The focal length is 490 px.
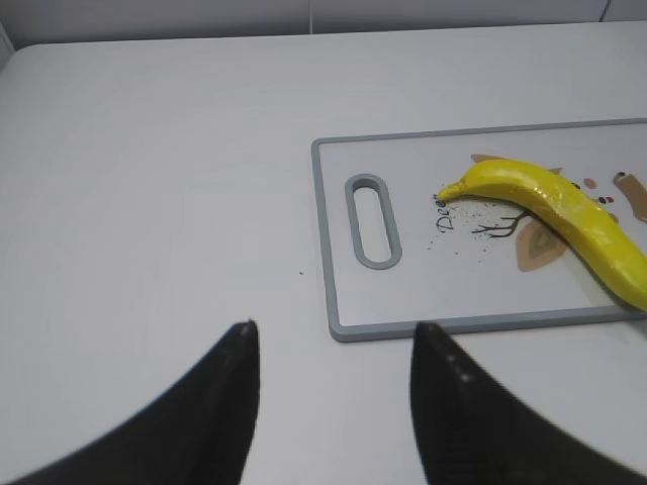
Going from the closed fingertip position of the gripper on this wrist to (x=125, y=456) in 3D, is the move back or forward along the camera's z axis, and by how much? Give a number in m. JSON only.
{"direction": "back", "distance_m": 0.053}

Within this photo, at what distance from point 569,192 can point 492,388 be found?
38.2cm

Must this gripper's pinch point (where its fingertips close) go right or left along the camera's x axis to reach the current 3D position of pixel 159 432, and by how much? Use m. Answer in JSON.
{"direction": "left", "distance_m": 0.026}

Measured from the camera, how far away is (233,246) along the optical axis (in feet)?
1.433

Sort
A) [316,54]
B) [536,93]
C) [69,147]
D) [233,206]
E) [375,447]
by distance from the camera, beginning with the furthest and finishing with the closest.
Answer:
[316,54] > [536,93] > [69,147] > [233,206] > [375,447]

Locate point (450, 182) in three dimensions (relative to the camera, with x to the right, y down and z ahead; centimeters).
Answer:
(11.9, -4.4, 47.5)

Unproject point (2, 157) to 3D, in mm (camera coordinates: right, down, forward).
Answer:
(-337, -74, 522)

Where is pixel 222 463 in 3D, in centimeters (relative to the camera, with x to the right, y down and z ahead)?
(-1.8, 4.1, 8.7)

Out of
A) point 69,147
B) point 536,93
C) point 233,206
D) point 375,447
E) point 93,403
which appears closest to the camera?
point 375,447

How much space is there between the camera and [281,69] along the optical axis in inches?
24.24

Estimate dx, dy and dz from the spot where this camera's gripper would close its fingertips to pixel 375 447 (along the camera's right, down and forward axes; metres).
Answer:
(0.030, 0.110, 0.206)

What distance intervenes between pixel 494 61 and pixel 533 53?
0.175 feet

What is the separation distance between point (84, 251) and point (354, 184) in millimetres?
249

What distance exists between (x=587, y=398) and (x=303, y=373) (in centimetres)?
19.7

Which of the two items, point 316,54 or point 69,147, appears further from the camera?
point 316,54

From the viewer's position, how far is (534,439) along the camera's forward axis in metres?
0.072

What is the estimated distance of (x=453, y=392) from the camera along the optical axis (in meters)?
0.087

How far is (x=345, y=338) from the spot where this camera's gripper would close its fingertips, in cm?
25.8

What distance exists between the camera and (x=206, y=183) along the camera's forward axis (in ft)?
1.601

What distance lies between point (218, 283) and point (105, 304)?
9.0 centimetres

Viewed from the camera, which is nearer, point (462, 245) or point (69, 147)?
point (462, 245)

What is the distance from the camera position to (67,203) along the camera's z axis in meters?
0.475

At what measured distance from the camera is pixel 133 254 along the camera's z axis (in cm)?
43.3

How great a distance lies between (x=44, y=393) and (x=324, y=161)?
0.306 m

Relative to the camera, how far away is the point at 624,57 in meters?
0.614

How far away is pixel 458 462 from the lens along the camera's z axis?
0.276 feet
